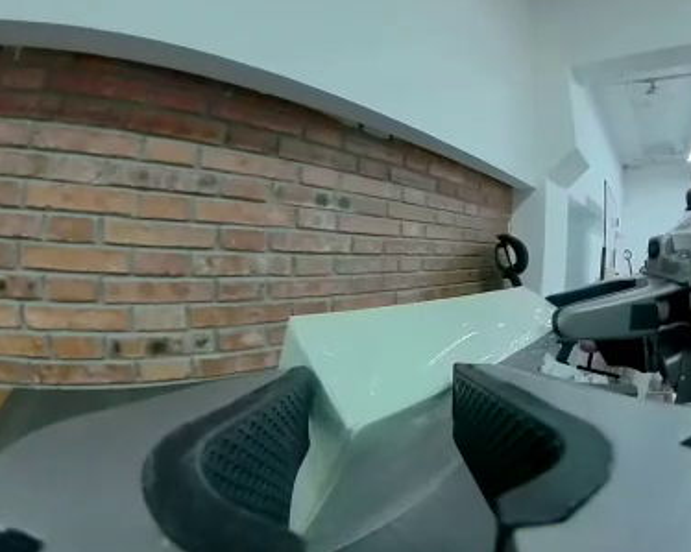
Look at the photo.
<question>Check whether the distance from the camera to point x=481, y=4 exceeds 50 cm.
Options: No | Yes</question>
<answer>Yes</answer>
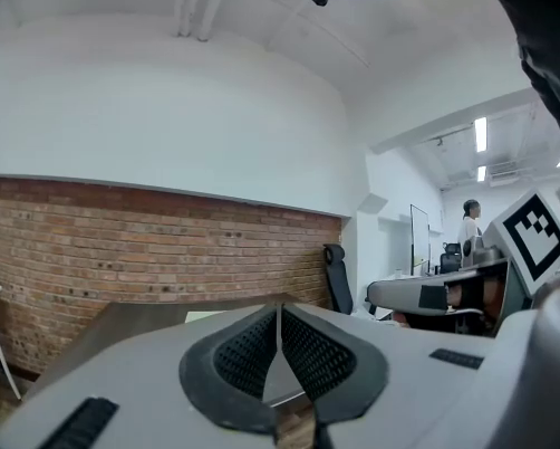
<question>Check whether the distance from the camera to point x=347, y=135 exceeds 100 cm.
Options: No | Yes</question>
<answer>Yes</answer>
